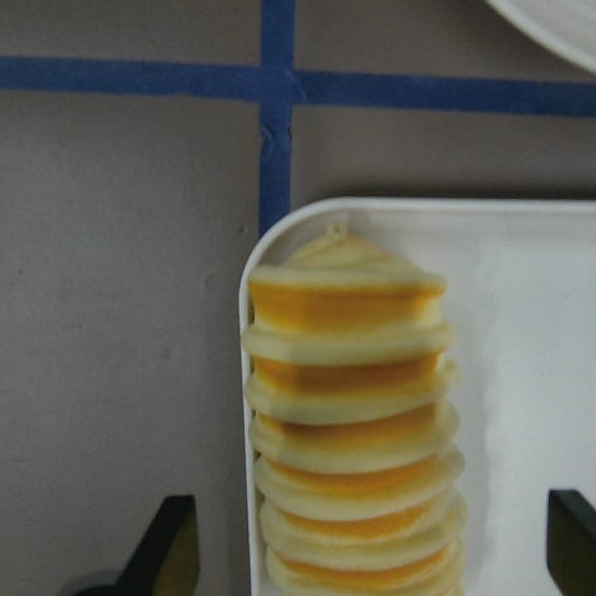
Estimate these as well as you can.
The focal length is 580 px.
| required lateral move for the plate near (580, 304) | right |
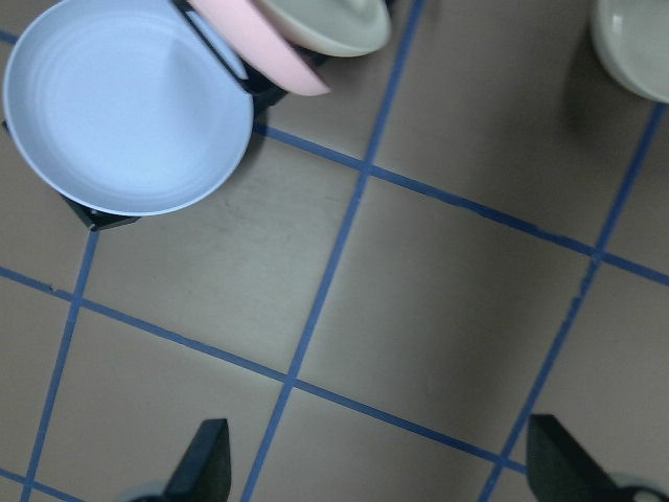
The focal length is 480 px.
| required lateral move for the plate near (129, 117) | left |
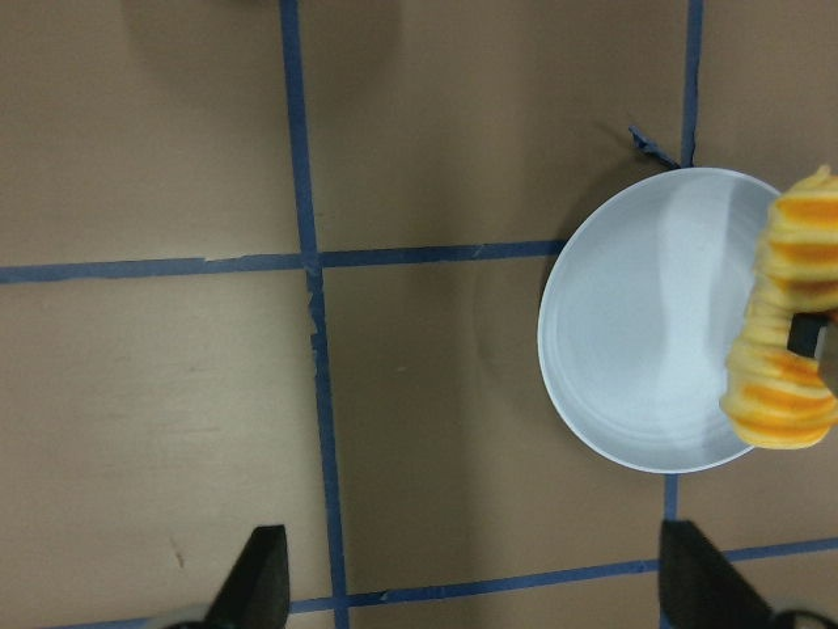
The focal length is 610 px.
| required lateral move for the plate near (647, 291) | right |
